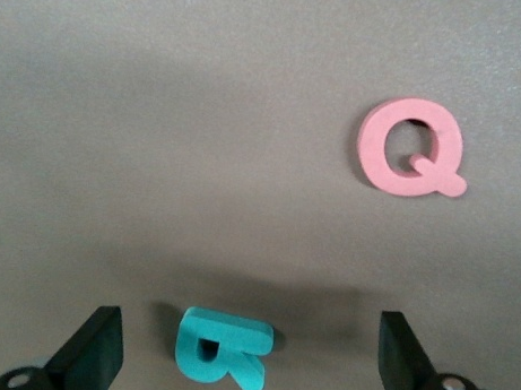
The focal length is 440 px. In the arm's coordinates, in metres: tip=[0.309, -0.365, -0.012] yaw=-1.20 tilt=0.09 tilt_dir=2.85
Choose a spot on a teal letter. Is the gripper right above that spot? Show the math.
Teal letter: at (219, 343)
Spot straight below the gripper: (251, 332)
Error right in the image ≈ -0.010 m
Error up in the image ≈ 0.001 m
Image right, in the arm's axes = (cos(yaw), sin(yaw)) = (cos(-1.20), sin(-1.20)) = (0.362, -0.932)
Image up, in the arm's axes = (-sin(yaw), cos(yaw)) = (0.932, 0.362)
Move = error right × image right + error up × image up = -0.010 × (0.362, -0.932) + 0.001 × (0.932, 0.362) = (-0.003, 0.010) m
Target = tip + move = (0.309, -0.365) + (-0.003, 0.010) = (0.306, -0.355) m
Length of the move = √((-0.003)² + 0.010²) = 0.010 m
Lined up (within 0.02 m)? 0.010 < 0.02, so yes
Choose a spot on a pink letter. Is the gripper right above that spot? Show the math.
Pink letter: at (435, 172)
Spot straight below the gripper: (251, 332)
Error right in the image ≈ 0.063 m
Error up in the image ≈ 0.062 m
Image right, in the arm's axes = (cos(yaw), sin(yaw)) = (cos(-1.20), sin(-1.20)) = (0.362, -0.932)
Image up, in the arm's axes = (-sin(yaw), cos(yaw)) = (0.932, 0.362)
Move = error right × image right + error up × image up = 0.063 × (0.362, -0.932) + 0.062 × (0.932, 0.362) = (0.081, -0.036) m
Target = tip + move = (0.309, -0.365) + (0.081, -0.036) = (0.390, -0.401) m
Length of the move = √(0.081² + (-0.036)²) = 0.089 m
Lined up (within 0.02 m)? 0.089 ≥ 0.02, so no
